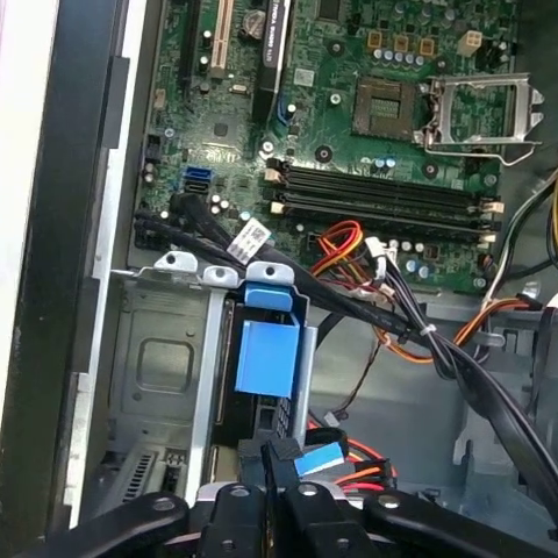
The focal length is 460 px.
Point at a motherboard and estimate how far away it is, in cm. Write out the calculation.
Pixel: (292, 109)
Edges: (149, 120), (496, 147)
Size in pixels = √((496 - 149)² + (147 - 120)²) = 348 px
Real size ≈ 23.4 cm
Depth = focal length × real size / size in pixels = 460 × 23.4 / 348 = 30.9 cm
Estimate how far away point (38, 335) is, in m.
0.148
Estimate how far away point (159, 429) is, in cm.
31.7
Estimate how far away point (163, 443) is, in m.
0.317
